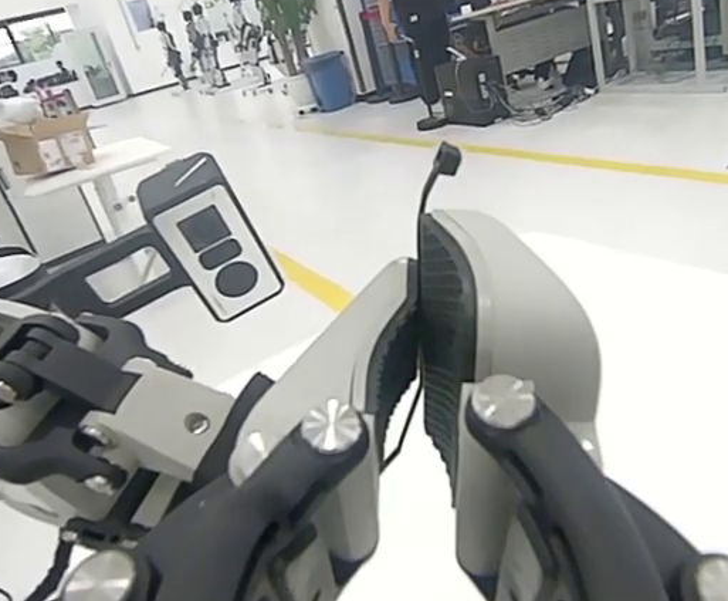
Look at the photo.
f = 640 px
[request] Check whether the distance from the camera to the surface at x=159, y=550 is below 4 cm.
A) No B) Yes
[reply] A) No
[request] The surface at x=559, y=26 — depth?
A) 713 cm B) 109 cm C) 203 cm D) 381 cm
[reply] D) 381 cm
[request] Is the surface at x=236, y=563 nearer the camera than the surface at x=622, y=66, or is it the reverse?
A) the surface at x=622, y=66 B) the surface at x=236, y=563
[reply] B) the surface at x=236, y=563
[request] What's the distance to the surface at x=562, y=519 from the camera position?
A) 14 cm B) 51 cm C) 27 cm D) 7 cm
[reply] D) 7 cm
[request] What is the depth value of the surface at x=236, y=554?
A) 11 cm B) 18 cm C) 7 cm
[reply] C) 7 cm
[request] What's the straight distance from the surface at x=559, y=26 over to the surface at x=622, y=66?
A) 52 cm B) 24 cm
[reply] A) 52 cm
